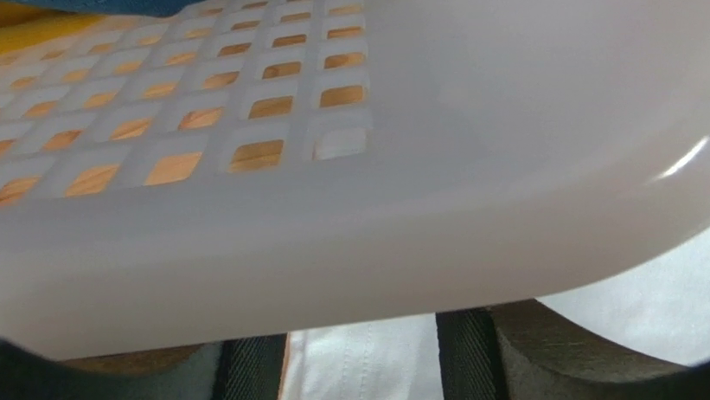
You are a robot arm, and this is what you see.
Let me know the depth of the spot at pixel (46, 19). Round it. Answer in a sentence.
The range from the camera to the spot at pixel (46, 19) is 13 centimeters.

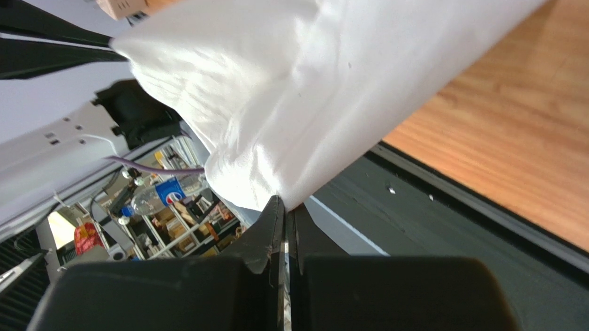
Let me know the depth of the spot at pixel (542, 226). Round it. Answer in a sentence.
The range from the camera to the spot at pixel (542, 226) is 18 centimeters.

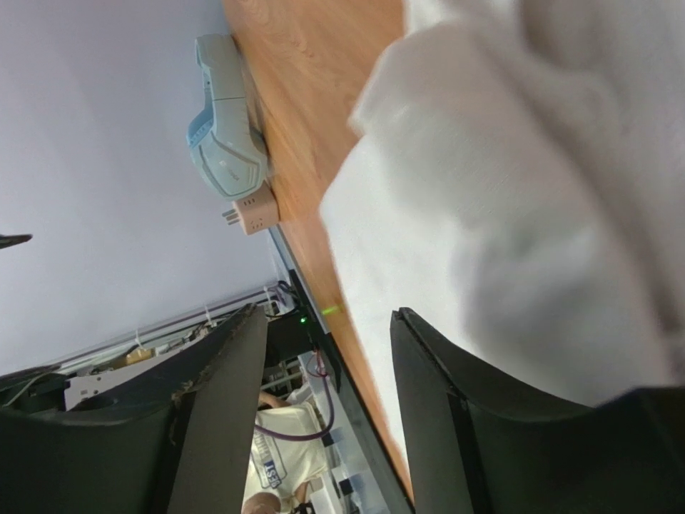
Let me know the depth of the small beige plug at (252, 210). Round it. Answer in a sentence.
The range from the camera to the small beige plug at (252, 210) is 67 centimeters.

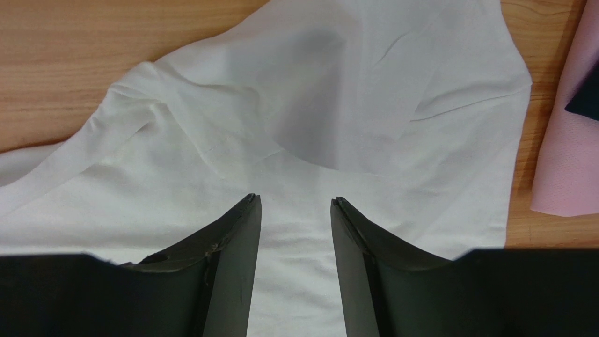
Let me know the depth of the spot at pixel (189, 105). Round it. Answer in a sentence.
The range from the camera to the spot at pixel (189, 105) is 14 centimeters.

